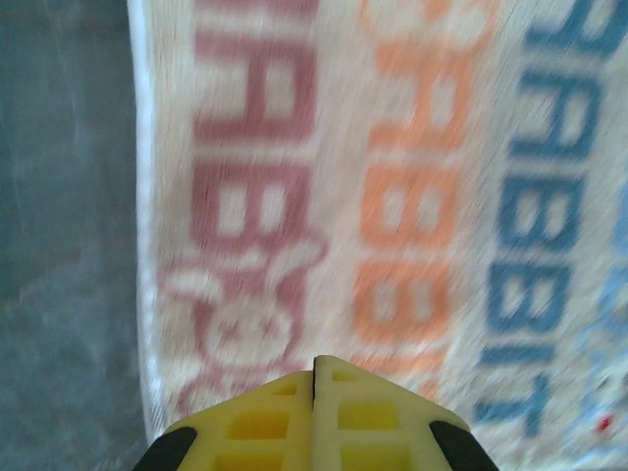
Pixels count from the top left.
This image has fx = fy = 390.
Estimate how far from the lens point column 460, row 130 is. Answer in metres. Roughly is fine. 0.15 m, roughly.
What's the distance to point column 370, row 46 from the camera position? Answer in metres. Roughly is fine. About 0.14 m.
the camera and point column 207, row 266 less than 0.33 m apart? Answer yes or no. Yes
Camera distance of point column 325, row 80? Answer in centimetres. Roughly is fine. Maybe 14 cm.
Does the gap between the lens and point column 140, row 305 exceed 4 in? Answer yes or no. Yes
